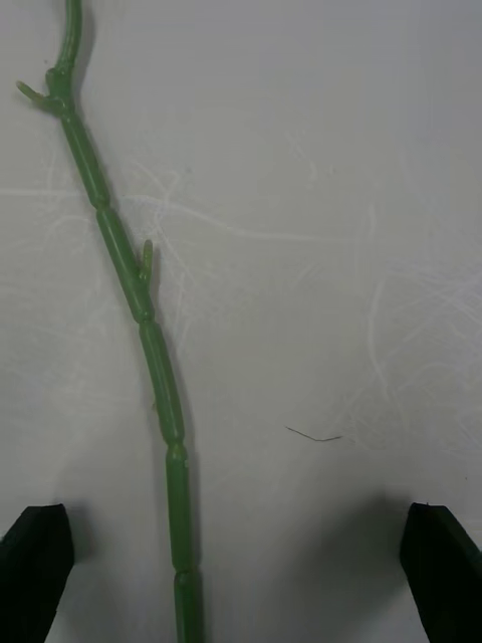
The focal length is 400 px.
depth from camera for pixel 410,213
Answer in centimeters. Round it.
Roughly 11 cm.
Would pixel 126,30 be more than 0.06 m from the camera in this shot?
yes
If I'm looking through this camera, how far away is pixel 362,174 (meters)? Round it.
Somewhere near 0.11 m.
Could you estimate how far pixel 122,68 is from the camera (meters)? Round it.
I'd say 0.11 m.
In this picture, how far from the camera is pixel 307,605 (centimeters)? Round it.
Close to 10 cm.
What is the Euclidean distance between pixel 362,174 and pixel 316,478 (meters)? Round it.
I get 0.08 m.
